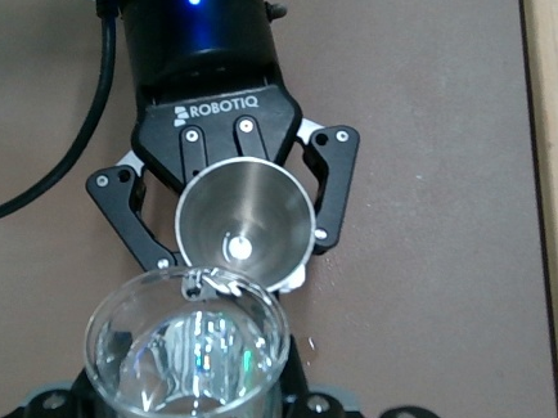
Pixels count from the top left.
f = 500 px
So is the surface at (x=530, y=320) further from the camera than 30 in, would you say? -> no
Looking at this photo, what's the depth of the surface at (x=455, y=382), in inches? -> 11.2 in
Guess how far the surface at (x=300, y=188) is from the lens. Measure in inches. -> 6.5 in
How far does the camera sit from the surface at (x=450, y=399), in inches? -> 11.1 in
